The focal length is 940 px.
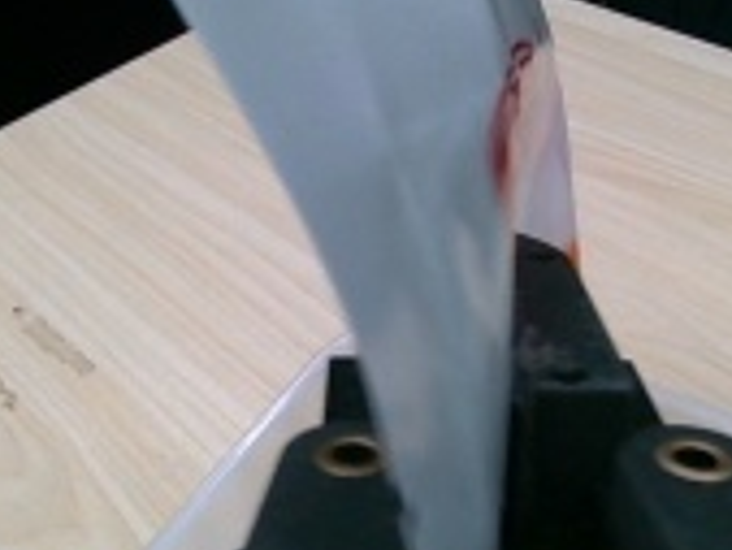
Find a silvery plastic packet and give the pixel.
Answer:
(391, 41)

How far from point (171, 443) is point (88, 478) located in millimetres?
26

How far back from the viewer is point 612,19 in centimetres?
45.8

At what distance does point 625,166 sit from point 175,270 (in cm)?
18.2

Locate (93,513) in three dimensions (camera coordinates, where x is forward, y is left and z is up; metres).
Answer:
(0.282, 0.081, -0.070)

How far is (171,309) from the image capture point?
1.115 ft

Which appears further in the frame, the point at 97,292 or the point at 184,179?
the point at 184,179

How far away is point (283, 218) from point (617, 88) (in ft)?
0.533

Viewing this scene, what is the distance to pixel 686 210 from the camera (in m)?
0.353

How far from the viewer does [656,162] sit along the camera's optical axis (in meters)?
0.375

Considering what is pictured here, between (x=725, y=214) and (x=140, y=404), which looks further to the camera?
(x=725, y=214)

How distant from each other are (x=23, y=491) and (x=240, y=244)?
0.393 ft

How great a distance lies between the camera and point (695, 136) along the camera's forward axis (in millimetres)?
384

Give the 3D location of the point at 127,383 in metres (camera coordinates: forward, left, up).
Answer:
(0.316, 0.079, -0.036)

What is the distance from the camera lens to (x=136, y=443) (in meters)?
0.298

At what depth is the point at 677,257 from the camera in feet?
1.094

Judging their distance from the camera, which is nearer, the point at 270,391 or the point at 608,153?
the point at 270,391

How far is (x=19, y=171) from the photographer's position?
1.345 feet
